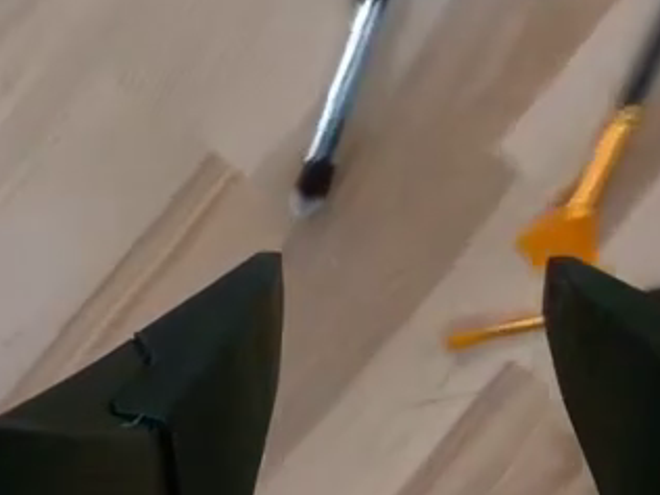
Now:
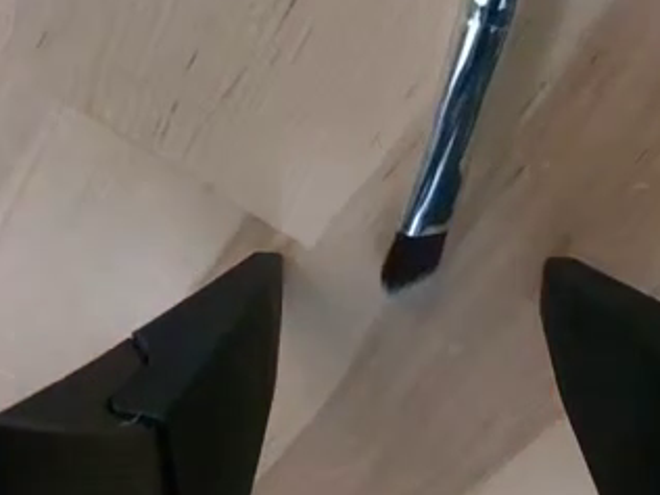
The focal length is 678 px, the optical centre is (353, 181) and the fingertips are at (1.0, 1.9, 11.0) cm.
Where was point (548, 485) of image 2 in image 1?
[397, 386]
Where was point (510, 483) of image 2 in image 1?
[371, 380]
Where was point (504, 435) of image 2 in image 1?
[367, 336]
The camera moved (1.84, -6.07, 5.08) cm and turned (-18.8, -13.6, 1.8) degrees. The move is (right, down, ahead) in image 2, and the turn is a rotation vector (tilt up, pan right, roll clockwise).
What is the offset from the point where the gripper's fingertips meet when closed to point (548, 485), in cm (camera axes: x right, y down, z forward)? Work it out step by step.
Match in image 1: (397, 386)
Lens distortion: small
Without the rotation = (397, 386) rotated by (18.8, 13.6, -1.8) degrees = (563, 156)
Shift in y = 156 − 485 = -329 px
Pixels from centre = 156 − 181 = -25 px
Depth = (focal length × move down − pixels from centre × move ahead) ÷ shift = (678 × (-6.07) − (-25) × 5.08) ÷ (-329) = (-4115.46 − (-127)) ÷ (-329) = -3988.46 ÷ (-329) = 12.1 cm
Right of the camera = (x − centre x) × depth ÷ focal length = (548 − 353) × 12.1 ÷ 678 = 3.5 cm
Down from the camera = (y − centre y) × depth ÷ focal length = (485 − 181) × 12.1 ÷ 678 = 5.4 cm
From the fingertips = (right, down, depth) − fingertips = (3.5, 5.4, 12.1) − (1.0, 1.9, 11.0) = (2.5, 3.5, 1.1) cm
If I closed now, would that point be between the fingertips? no
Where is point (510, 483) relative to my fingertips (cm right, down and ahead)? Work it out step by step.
Match in image 1: (371, 380)
Lens distortion: small
Without the rotation = (371, 380) rotated by (18.8, 13.6, -1.8) degrees = (536, 151)
Shift in y = 151 − 483 = -332 px
Pixels from centre = 151 − 181 = -30 px
Depth = (focal length × move down − pixels from centre × move ahead) ÷ shift = (678 × (-6.07) − (-30) × 5.08) ÷ (-332) = (-4115.46 − (-152.4)) ÷ (-332) = -3963.06 ÷ (-332) = 11.9 cm
Right of the camera = (x − centre x) × depth ÷ focal length = (510 − 353) × 11.9 ÷ 678 = 2.8 cm
Down from the camera = (y − centre y) × depth ÷ focal length = (483 − 181) × 11.9 ÷ 678 = 5.3 cm
From the fingertips = (right, down, depth) − fingertips = (2.8, 5.3, 11.9) − (1.0, 1.9, 11.0) = (1.8, 3.4, 0.9) cm
If I closed now, would that point be between the fingertips? no
